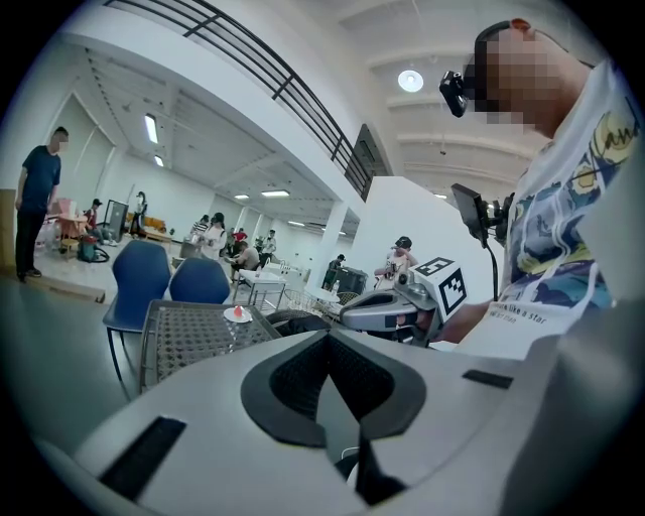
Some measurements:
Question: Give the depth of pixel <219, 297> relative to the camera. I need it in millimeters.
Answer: 995 mm

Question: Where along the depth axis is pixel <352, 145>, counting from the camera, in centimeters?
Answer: 322 cm

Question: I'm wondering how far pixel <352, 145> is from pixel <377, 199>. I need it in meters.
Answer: 1.48 m

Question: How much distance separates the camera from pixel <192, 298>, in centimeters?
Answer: 86 cm

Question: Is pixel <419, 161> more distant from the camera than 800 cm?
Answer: No

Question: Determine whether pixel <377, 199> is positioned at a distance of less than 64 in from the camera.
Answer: No

